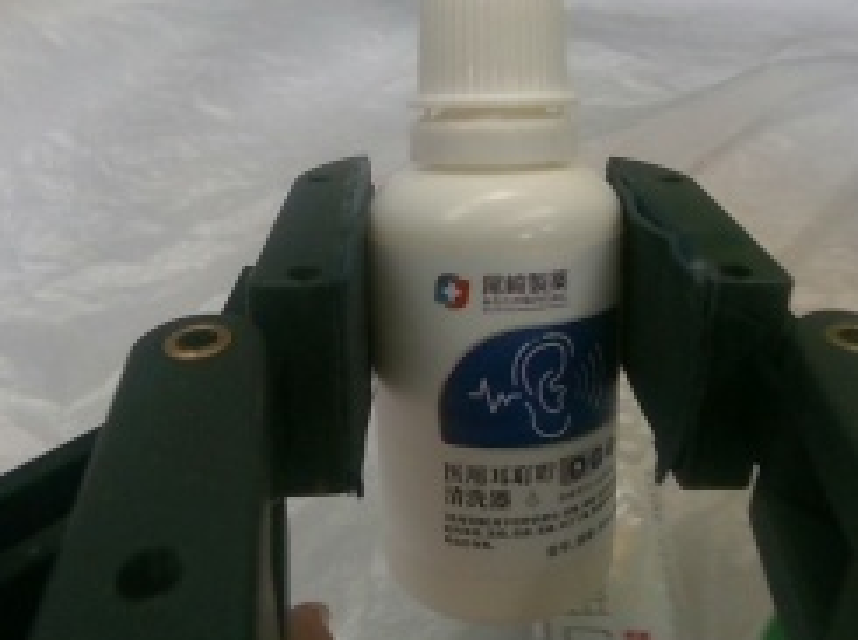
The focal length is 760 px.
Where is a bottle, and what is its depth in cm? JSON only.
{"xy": [495, 222], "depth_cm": 8.5}
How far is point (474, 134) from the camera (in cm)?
8.8
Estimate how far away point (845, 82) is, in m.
0.230
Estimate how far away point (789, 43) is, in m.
0.242
